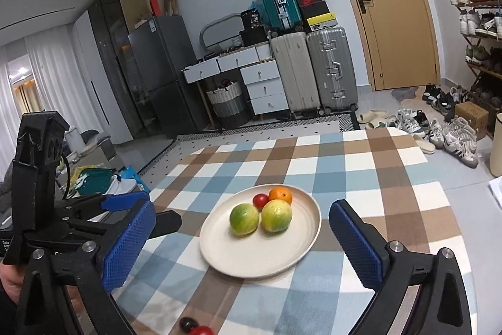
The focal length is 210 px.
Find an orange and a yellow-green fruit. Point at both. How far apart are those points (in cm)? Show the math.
Orange: at (279, 192), depth ≈ 34.9 cm
Yellow-green fruit: at (277, 211), depth ≈ 30.0 cm
Gap in the image plane ≈ 2.0 cm
Depth gap = 34.9 − 30.0 = 4.9 cm
Distance = √(gap in the image plane² + depth gap²) = √(2.0² + 4.9²) = 5.3 cm
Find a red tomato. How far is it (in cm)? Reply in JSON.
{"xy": [260, 197], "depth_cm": 36.4}
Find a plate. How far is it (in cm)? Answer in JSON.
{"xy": [258, 255], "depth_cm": 28.5}
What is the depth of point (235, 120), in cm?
214.8
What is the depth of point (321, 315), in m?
0.171
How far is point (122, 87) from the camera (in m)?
2.607
